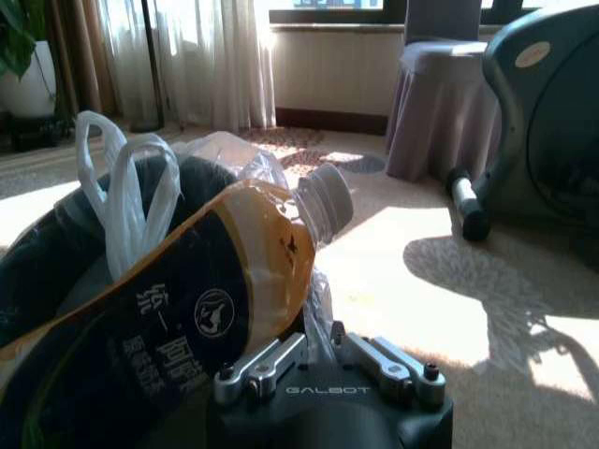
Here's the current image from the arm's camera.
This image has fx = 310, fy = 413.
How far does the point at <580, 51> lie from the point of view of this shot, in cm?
90.9
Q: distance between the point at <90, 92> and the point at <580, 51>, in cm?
263.0
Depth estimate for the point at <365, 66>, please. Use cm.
186.7
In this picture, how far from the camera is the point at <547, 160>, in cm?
101.9
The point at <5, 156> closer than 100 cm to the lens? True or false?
False
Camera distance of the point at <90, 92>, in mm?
2106
